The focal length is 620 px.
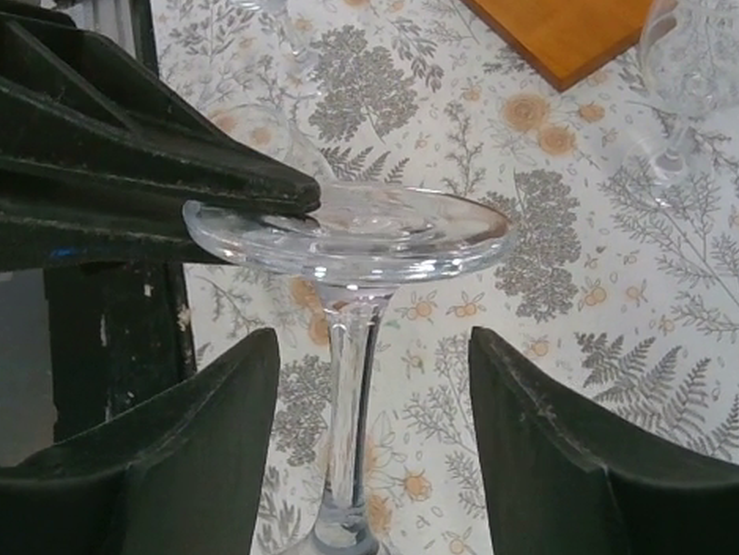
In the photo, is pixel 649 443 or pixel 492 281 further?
pixel 492 281

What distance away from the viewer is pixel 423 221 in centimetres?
13.2

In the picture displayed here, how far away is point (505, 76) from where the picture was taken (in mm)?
557

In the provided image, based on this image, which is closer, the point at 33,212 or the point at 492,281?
the point at 33,212

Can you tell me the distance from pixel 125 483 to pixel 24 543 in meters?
0.013

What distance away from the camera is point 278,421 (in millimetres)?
487

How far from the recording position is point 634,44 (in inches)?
21.01

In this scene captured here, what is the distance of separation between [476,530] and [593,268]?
0.684ft

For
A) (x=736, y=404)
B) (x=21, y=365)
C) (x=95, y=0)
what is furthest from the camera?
(x=95, y=0)

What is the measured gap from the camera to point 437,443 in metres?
0.449

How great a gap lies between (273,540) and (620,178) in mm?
383

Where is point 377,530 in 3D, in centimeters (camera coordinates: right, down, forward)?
(0.6, 17.7, 43.7)

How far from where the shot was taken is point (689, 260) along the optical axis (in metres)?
0.451

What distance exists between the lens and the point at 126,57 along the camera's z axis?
0.155 metres

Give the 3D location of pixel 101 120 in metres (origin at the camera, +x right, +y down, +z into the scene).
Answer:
(-0.055, -0.032, 0.127)

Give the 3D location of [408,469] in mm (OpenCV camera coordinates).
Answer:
(29, 137, 448)

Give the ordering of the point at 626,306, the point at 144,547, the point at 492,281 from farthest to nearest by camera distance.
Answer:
the point at 492,281 → the point at 626,306 → the point at 144,547

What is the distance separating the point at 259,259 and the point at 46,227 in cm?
4.1

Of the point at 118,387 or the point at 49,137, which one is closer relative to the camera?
the point at 49,137

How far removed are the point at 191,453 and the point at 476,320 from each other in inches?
16.14

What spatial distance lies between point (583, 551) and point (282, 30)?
0.666 m

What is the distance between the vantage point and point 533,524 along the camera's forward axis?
8.5 cm

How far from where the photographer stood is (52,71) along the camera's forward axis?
0.132 metres
